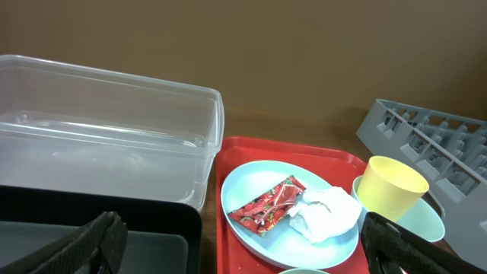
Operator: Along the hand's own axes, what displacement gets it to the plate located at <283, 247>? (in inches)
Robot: Measured from the fingertips in the gripper frame, the plate located at <283, 247> lies 1.8 in right, 6.8 in down and 5.2 in forward.
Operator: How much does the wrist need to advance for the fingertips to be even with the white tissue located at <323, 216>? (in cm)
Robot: About 16.0 cm along the axis.
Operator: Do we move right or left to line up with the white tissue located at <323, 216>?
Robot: Right, I think.
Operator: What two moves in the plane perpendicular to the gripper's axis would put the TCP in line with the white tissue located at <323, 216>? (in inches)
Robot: The gripper should go 3.9 in right and 5.9 in down.
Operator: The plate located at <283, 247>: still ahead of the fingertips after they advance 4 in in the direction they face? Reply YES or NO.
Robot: YES.
